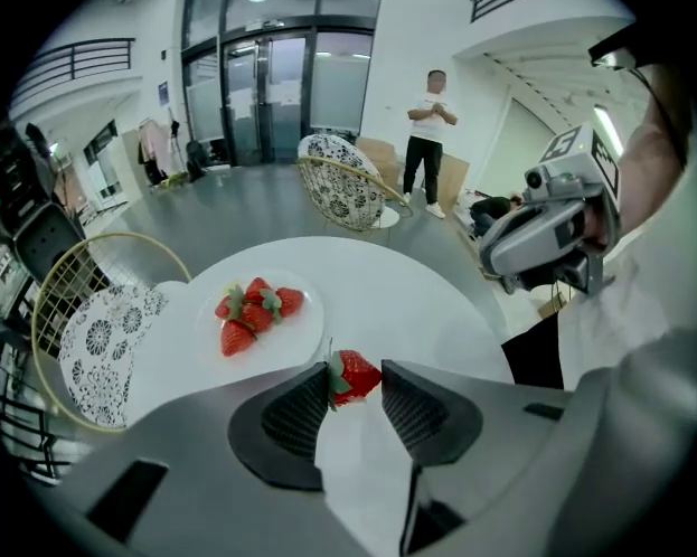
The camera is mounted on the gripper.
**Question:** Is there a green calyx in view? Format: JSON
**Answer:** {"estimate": true}

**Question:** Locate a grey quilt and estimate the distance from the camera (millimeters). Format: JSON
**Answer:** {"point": null, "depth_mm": null}

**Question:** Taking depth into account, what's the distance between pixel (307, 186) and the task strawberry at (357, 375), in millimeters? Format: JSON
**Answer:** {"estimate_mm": 744}

